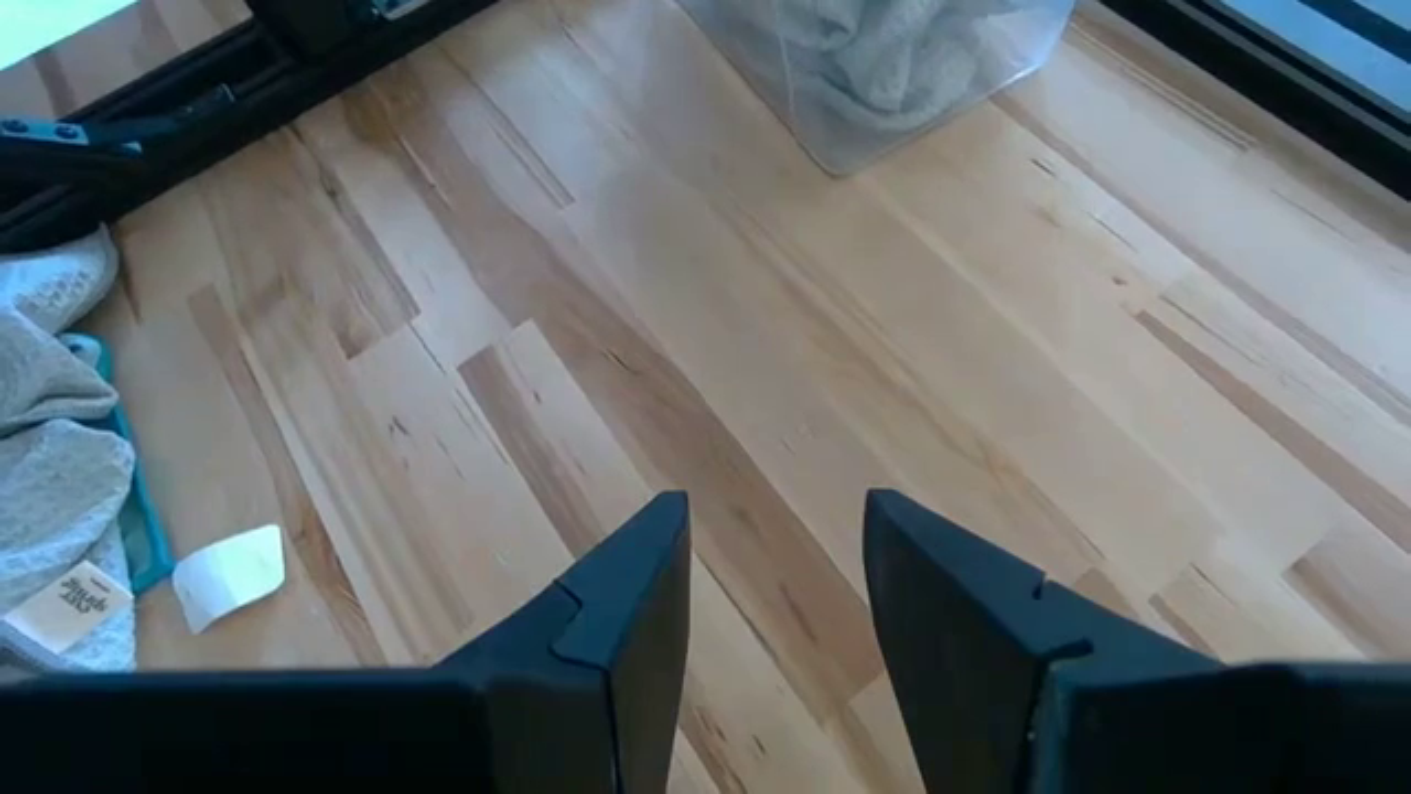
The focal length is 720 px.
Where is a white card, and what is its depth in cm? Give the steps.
Pixel: (228, 574)
Opposite edges: (179, 601), (281, 550)
Size in the image = √((281 - 179)² + (601 - 550)²) = 114 px
Physical size ≈ 4.9 cm
Distance = focal length · physical size / size in the image = 720 · 4.9 / 114 = 30.9 cm
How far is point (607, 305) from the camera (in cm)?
35.8
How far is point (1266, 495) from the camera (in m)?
0.288
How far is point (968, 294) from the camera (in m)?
0.339
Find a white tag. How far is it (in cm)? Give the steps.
Pixel: (84, 596)
Opposite edges: (50, 584), (87, 634)
Size in the image = √((87 - 50)² + (634 - 584)²) = 62 px
Physical size ≈ 2.5 cm
Distance = focal length · physical size / size in the image = 720 · 2.5 / 62 = 29.0 cm
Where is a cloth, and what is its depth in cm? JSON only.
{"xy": [67, 462], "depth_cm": 30.9}
